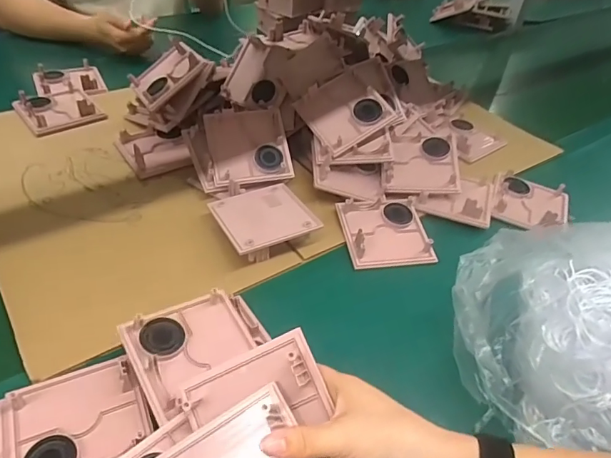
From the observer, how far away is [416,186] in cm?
66.0

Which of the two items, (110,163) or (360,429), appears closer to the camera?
(360,429)

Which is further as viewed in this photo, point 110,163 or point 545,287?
point 110,163

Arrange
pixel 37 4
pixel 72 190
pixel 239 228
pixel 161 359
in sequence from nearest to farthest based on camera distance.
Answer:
pixel 161 359, pixel 239 228, pixel 72 190, pixel 37 4

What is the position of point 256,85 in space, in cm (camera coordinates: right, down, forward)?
(-7.5, -21.9, 72.8)

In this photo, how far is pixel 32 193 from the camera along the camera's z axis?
61.2 centimetres

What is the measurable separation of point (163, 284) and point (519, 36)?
5.547ft

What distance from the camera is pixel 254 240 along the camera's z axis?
54.0 cm

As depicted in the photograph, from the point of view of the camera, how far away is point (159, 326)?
1.419 ft

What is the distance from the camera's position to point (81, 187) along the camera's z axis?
63.0cm

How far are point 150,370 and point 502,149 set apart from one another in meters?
0.708

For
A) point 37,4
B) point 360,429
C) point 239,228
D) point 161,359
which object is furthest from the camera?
point 37,4

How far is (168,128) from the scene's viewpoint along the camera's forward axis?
718 millimetres

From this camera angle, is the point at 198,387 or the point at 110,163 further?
the point at 110,163

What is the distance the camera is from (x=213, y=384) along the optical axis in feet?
1.220

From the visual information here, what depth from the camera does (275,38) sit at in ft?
2.526

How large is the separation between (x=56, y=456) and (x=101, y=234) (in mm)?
265

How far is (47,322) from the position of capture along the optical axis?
0.475 metres

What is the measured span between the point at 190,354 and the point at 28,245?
10.34 inches

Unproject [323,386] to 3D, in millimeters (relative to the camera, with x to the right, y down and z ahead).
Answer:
(14, 119, 359)

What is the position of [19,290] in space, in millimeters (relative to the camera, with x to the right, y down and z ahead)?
(-300, 65, 499)

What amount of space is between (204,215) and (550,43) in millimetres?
1548

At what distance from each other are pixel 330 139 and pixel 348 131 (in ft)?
0.093
